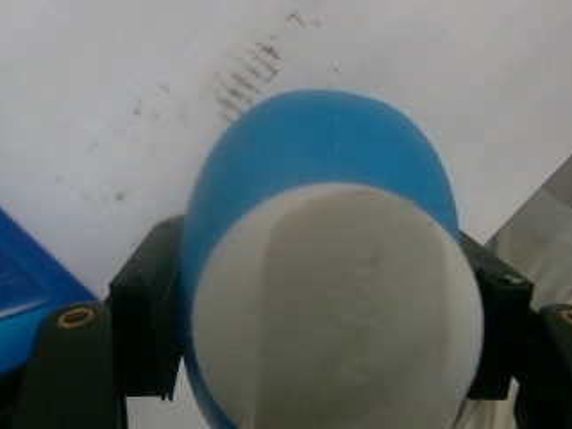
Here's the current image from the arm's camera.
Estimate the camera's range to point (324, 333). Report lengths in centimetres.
About 5.9 cm.
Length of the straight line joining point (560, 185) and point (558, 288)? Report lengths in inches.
Somewhere around 23.3 in.
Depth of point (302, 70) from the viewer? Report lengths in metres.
It's 0.324 m away.
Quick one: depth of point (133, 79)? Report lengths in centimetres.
It's 32.7 cm away.
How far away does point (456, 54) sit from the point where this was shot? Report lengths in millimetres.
Somewhere near 320 mm.
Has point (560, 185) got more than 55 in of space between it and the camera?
no
